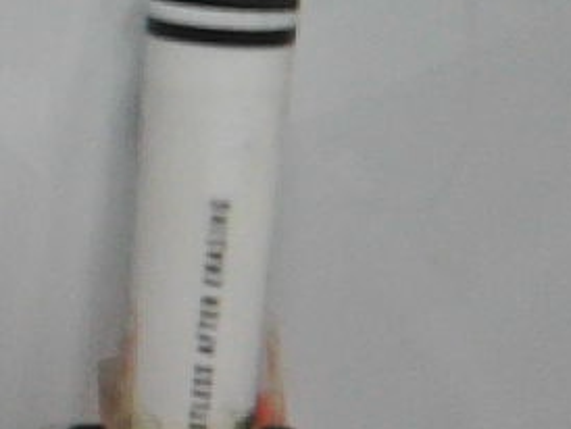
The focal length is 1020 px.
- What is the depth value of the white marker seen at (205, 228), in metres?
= 0.103
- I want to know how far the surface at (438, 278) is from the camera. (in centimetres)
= 15.2
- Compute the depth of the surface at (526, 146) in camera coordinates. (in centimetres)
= 15.4
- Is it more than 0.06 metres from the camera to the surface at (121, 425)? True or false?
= True
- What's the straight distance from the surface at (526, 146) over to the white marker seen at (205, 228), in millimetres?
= 68
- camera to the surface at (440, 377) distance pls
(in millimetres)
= 161
